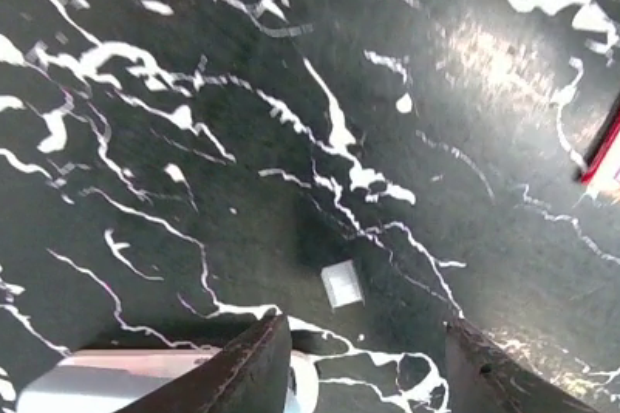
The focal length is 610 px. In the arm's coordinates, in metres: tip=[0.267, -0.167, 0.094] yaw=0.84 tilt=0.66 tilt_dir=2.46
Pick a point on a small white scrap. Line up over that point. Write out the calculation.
Small white scrap: at (342, 282)
Going straight down, the gripper lands at: (376, 256)
Gap right in the image ≈ -0.013 m
Gap up in the image ≈ -0.011 m
Image right, in the arm's axes = (cos(yaw), sin(yaw)) = (cos(0.84), sin(0.84)) = (0.667, 0.745)
Image up, in the arm's axes = (-sin(yaw), cos(yaw)) = (-0.745, 0.667)
Move = gap right × image right + gap up × image up = -0.013 × (0.667, 0.745) + (-0.011) × (-0.745, 0.667) = (0.000, -0.017) m
Goal = tip + move = (0.267, -0.167) + (0.000, -0.017) = (0.267, -0.184) m
Length of the move = √(0.000² + (-0.017)²) = 0.017 m
Already lined up (within 0.02 m)? 0.017 < 0.02, so yes
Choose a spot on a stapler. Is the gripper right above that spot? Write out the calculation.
Stapler: at (110, 395)
Going straight down, the gripper lands at: (376, 256)
Gap right in the image ≈ -0.092 m
Gap up in the image ≈ -0.043 m
Image right, in the arm's axes = (cos(yaw), sin(yaw)) = (cos(0.84), sin(0.84)) = (0.667, 0.745)
Image up, in the arm's axes = (-sin(yaw), cos(yaw)) = (-0.745, 0.667)
Move = gap right × image right + gap up × image up = -0.092 × (0.667, 0.745) + (-0.043) × (-0.745, 0.667) = (-0.029, -0.097) m
Goal = tip + move = (0.267, -0.167) + (-0.029, -0.097) = (0.238, -0.264) m
Length of the move = √((-0.029)² + (-0.097)²) = 0.101 m
Lined up (within 0.02 m)? 0.101 ≥ 0.02, so no
